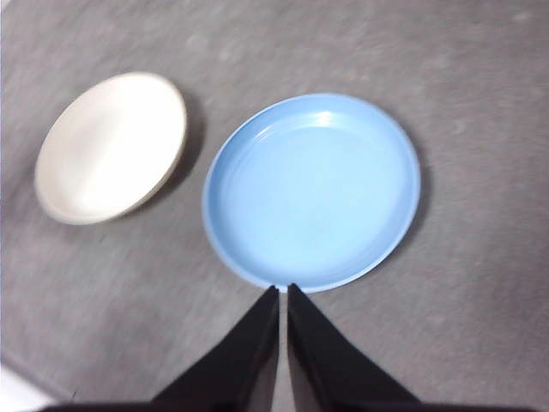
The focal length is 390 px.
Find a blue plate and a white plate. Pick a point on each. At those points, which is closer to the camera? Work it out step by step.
Blue plate: pixel (312, 189), depth ≈ 37.2 cm
White plate: pixel (111, 147), depth ≈ 47.7 cm
Compare the depths: 37.2 < 47.7
Closer: blue plate
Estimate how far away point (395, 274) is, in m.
0.323
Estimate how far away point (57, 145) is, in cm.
49.1
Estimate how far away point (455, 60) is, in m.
0.387
